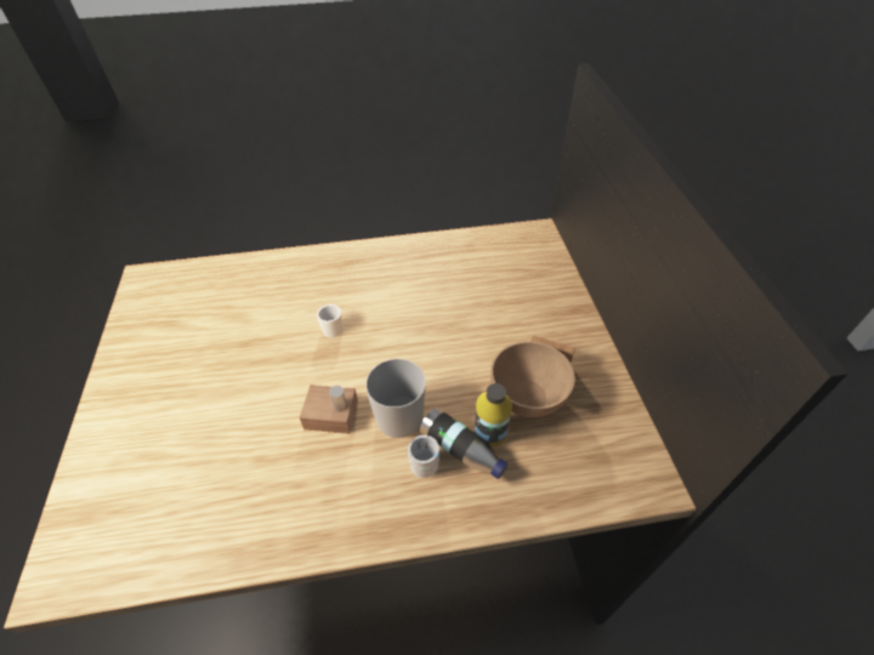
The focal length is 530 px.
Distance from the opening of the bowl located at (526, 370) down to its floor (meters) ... 0.068 meters
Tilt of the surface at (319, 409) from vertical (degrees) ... 90°
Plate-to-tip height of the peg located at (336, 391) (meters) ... 0.045 meters
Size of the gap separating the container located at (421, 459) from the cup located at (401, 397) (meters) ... 0.032 meters
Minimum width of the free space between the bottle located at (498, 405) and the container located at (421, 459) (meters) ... 0.075 meters
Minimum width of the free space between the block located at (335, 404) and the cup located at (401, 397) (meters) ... 0.036 meters
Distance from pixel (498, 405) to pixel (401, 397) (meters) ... 0.205 meters
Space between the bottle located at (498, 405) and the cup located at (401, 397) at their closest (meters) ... 0.084 meters
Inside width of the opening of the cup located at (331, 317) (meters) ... 0.041 meters
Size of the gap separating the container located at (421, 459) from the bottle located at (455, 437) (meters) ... 0.010 meters
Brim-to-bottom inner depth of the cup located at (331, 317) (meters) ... 0.047 meters
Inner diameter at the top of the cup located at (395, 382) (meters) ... 0.093 meters
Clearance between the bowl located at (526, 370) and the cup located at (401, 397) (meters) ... 0.114 meters
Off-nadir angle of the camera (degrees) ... 41°
